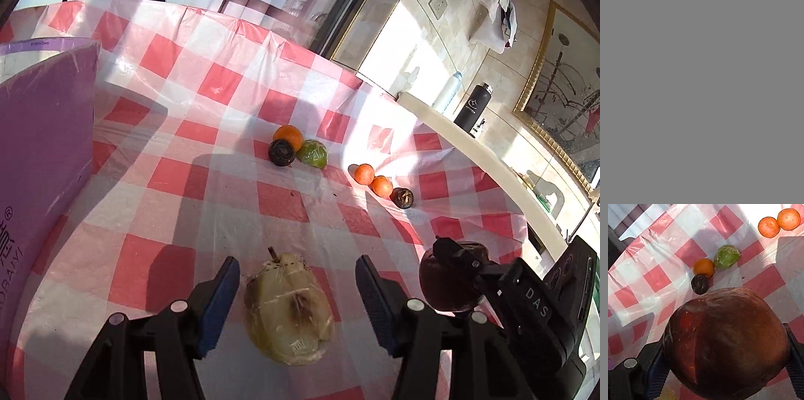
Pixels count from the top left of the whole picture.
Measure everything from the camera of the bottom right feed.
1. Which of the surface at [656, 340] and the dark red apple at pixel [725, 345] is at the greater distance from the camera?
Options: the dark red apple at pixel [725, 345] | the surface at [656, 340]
the surface at [656, 340]
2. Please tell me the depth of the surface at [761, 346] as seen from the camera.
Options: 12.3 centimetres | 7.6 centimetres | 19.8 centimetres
7.6 centimetres
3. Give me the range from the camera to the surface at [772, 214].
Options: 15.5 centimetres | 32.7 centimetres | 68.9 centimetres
32.7 centimetres
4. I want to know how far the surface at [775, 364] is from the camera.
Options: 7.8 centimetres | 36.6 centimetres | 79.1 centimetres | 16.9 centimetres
7.8 centimetres
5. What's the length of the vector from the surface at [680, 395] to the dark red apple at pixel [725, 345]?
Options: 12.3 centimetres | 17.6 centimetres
17.6 centimetres
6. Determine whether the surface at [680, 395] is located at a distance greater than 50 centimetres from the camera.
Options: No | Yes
No
